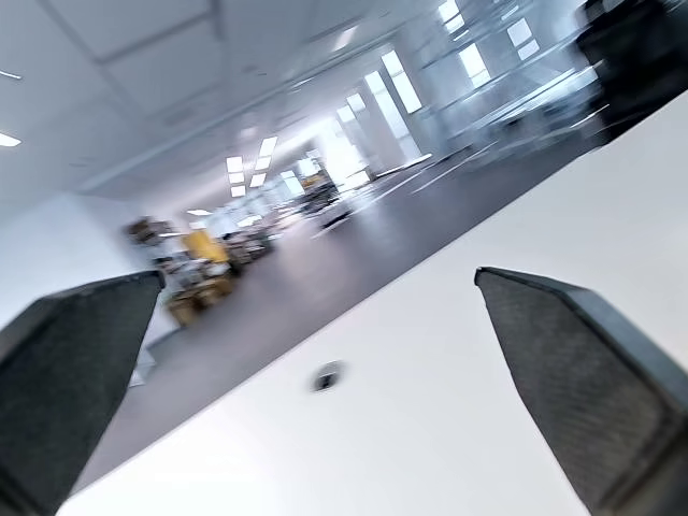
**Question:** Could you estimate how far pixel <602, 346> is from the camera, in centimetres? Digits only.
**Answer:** 5.0

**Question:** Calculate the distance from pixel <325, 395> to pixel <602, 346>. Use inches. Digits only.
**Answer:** 16.9

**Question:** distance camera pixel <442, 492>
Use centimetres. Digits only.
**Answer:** 23.9

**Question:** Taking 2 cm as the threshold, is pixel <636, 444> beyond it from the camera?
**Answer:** Yes.

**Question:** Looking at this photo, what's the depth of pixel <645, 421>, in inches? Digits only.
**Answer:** 1.7

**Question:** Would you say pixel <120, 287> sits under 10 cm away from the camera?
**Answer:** Yes.

